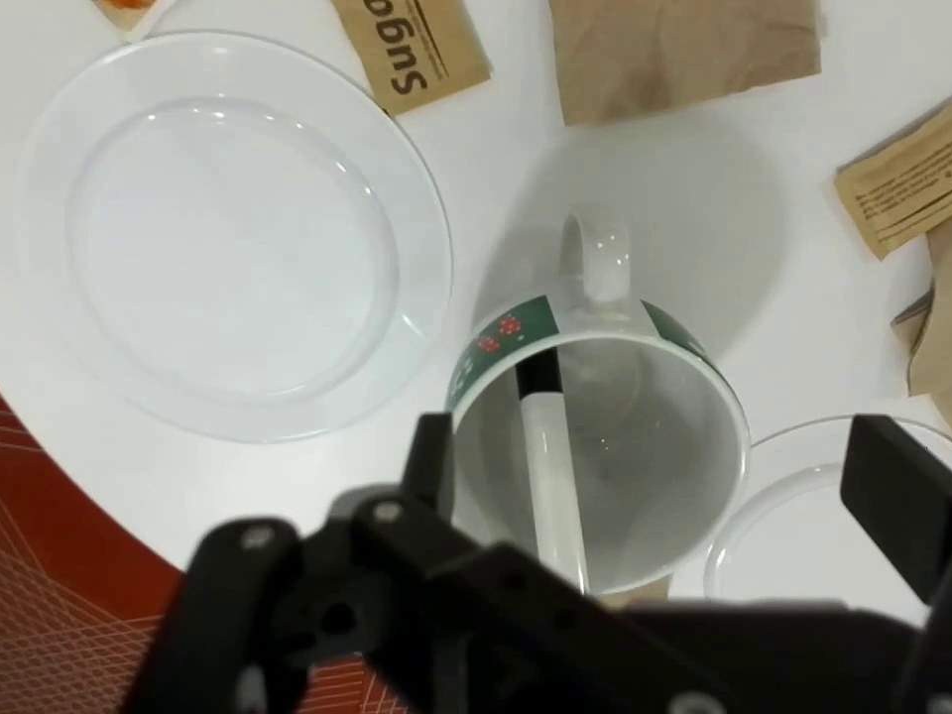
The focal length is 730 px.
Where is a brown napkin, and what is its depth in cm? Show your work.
Position in the image: (656, 56)
Endpoints: (556, 63), (817, 36)
Span in pixels = sqrt((817 - 556)^2 + (63 - 36)^2) = 262 px
True span ≈ 10.5 cm
Distance from the camera = focal length * true span / span in pixels = 730 * 10.5 / 262 = 29.3 cm
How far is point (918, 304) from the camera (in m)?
0.353
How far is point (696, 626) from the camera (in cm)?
9.2
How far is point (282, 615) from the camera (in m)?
0.101
